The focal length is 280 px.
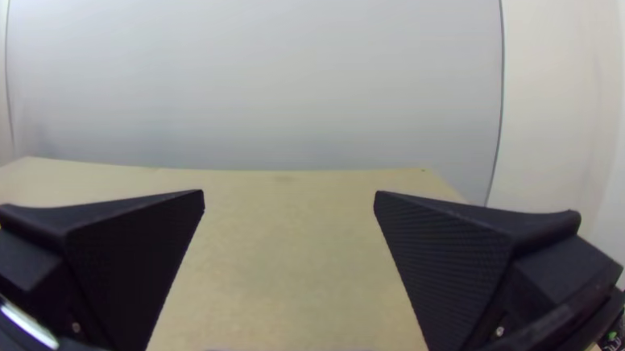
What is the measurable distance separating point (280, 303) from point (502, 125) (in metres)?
0.774

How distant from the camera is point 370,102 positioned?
2.105ft

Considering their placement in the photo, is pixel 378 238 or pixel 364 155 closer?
pixel 378 238

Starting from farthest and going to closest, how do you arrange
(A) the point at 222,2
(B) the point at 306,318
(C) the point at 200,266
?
1. (A) the point at 222,2
2. (C) the point at 200,266
3. (B) the point at 306,318

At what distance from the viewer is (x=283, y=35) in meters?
0.575

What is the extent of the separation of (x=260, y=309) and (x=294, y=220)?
0.555ft

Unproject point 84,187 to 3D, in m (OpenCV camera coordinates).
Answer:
(-0.456, 0.049, 0.421)

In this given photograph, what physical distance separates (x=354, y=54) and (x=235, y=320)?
0.584 meters

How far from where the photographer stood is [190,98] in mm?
626

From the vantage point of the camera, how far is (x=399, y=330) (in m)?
0.207

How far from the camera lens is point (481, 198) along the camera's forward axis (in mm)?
760

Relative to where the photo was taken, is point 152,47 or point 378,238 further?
point 152,47

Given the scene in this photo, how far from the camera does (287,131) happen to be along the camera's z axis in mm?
663

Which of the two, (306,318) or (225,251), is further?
(225,251)

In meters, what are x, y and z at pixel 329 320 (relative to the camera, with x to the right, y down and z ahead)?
(0.017, 0.132, 0.224)

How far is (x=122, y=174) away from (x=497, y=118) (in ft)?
3.218

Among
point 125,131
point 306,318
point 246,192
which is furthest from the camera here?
point 125,131

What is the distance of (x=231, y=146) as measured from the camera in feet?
2.215

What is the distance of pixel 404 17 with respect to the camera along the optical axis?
56.2 cm

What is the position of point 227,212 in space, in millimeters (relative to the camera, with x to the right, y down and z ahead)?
(-127, 58, 404)

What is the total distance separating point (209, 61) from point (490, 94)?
2.485 feet

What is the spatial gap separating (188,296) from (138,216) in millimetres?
221

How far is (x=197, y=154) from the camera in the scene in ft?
2.239
